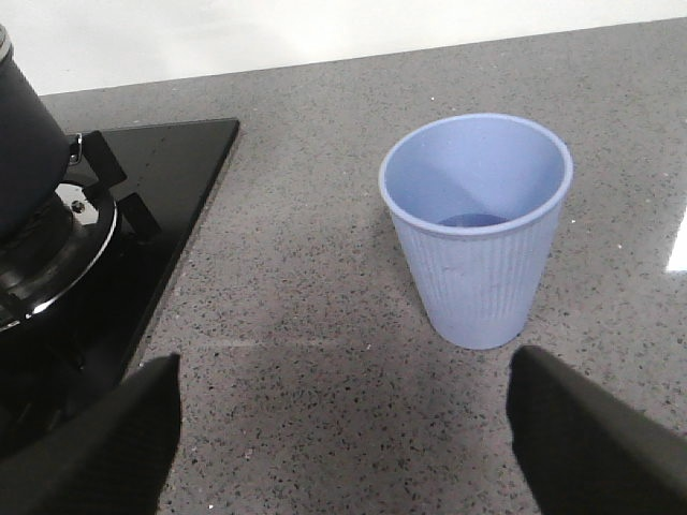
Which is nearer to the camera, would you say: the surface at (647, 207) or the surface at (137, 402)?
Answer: the surface at (137, 402)
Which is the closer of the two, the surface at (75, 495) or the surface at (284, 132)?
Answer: the surface at (75, 495)
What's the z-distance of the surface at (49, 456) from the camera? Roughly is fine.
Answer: approx. 0.07m
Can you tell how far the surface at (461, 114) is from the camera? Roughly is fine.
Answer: approx. 0.45m
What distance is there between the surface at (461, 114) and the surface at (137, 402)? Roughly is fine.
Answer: approx. 0.40m
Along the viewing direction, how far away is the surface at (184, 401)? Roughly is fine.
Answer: approx. 0.10m
